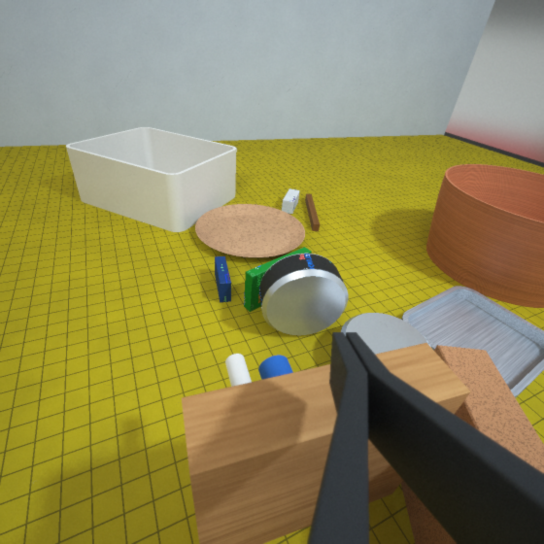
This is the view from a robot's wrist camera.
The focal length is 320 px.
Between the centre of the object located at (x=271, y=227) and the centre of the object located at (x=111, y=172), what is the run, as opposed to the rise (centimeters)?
19.8
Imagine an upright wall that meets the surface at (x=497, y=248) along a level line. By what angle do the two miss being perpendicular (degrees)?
83
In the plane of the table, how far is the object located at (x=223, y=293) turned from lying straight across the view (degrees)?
76
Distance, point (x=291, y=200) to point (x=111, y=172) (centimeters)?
28.5
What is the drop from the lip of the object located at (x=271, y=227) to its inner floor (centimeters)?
1.0
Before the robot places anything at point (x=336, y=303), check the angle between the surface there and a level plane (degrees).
90
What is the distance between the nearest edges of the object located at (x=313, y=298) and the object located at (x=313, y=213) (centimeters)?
19.7
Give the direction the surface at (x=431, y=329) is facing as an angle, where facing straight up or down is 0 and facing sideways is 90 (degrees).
0
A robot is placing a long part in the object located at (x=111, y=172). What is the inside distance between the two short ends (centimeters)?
20.1
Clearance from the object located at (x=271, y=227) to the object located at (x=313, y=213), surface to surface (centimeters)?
2.0
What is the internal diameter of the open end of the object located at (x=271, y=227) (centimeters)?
16.4
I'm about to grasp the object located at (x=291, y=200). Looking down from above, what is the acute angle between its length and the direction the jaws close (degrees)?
74
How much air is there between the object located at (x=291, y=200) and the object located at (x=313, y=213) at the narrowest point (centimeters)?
1.5
